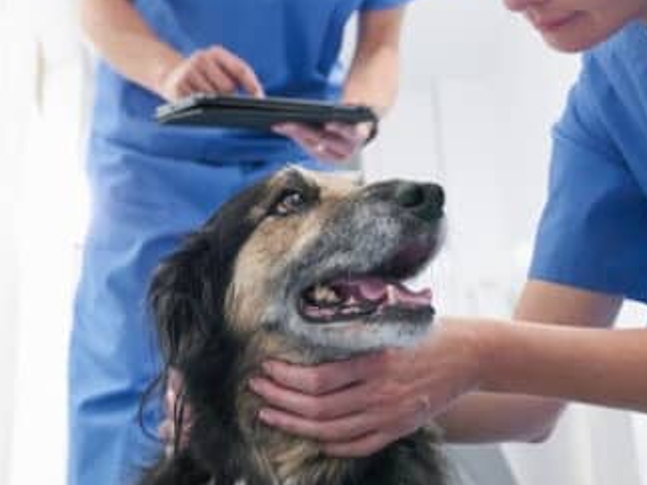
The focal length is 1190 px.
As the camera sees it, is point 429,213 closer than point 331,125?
Yes

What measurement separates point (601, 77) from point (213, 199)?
787 mm

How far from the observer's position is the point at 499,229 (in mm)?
6848

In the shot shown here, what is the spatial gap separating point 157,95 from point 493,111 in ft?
16.5

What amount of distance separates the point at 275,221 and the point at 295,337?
0.74 feet

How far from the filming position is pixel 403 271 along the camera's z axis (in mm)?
1628

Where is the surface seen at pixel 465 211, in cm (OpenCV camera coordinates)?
(80, -17, 696)

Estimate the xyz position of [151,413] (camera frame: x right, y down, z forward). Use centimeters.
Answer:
(-30, 29, 201)

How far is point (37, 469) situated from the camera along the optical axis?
4.66 meters

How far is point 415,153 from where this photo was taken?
23.4 feet

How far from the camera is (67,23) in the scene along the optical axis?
17.3 feet

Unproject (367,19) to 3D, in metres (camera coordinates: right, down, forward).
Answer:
(0.09, -0.47, 2.59)

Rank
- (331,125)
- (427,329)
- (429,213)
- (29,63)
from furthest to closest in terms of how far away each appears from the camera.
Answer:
(29,63)
(331,125)
(429,213)
(427,329)

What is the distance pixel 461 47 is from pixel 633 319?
232 cm

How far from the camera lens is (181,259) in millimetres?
1744

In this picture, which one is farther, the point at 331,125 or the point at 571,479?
the point at 571,479

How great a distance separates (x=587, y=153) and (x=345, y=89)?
756 mm

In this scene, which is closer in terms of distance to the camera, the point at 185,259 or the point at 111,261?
the point at 185,259

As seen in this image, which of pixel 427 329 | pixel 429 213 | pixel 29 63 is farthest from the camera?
pixel 29 63

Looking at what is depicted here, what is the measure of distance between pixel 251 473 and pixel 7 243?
9.68 ft

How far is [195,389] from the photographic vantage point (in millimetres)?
1590

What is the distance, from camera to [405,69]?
7.07m

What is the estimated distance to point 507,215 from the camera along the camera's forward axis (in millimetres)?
6781
